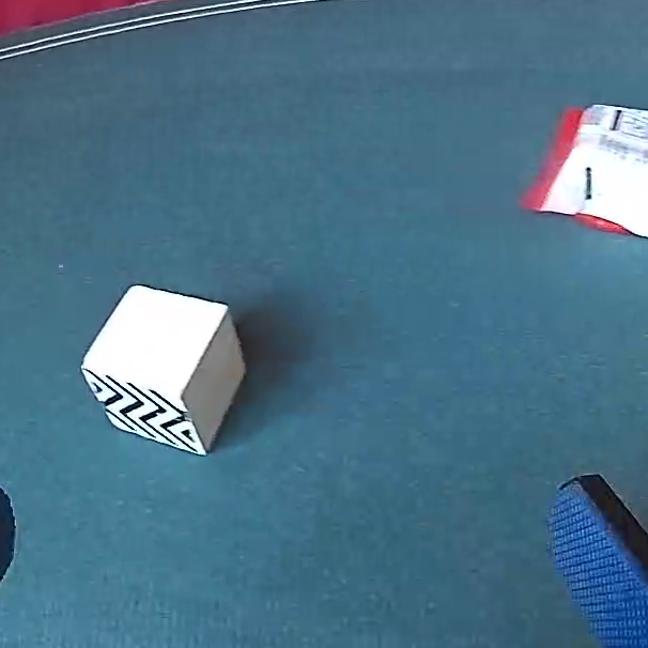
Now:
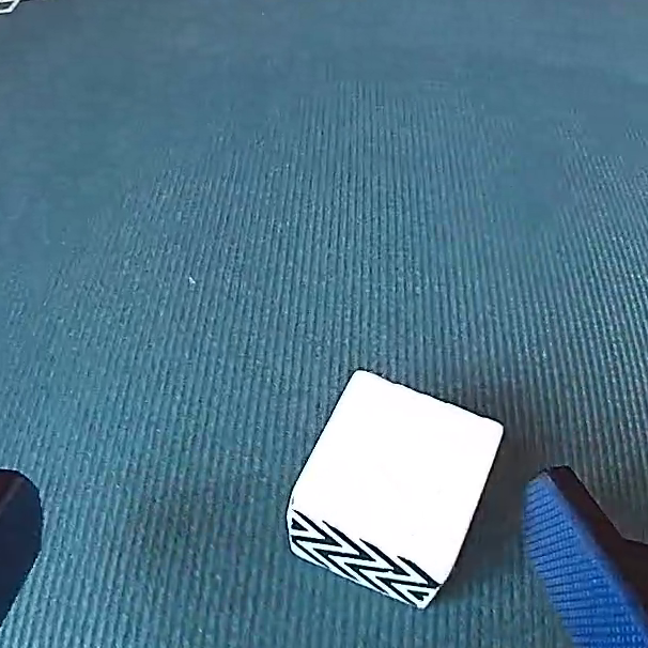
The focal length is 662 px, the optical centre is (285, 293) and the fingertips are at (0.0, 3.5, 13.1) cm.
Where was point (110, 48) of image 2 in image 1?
[22, 115]
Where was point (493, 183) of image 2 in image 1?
[316, 171]
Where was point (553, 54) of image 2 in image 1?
[380, 60]
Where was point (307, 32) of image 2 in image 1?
[176, 79]
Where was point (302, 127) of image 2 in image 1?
[174, 156]
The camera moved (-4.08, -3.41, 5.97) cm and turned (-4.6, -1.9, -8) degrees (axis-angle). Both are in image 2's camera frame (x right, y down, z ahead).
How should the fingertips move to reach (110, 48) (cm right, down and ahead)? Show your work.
Match in image 1: (22, 115)
Lens distortion: too large to triangulate
Estimated depth ≈ 26.1 cm
Right of the camera ≈ -7.5 cm
Down from the camera ≈ -10.4 cm
From the fingertips = (right, down, depth) − fingertips = (-7.5, -10.4, 26.1) − (0.0, 3.5, 13.1) = (-7.5, -13.9, 13.0) cm
Would the fingertips close on that exact spot? no
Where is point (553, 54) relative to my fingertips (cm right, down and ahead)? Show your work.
Match in image 1: (380, 60)
Lens distortion: too large to triangulate
Estimated depth ≈ 24.6 cm
Right of the camera ≈ 11.1 cm
Down from the camera ≈ -10.0 cm
From the fingertips = (right, down, depth) − fingertips = (11.1, -10.0, 24.6) − (0.0, 3.5, 13.1) = (11.1, -13.5, 11.5) cm
Would the fingertips close on that exact spot? no
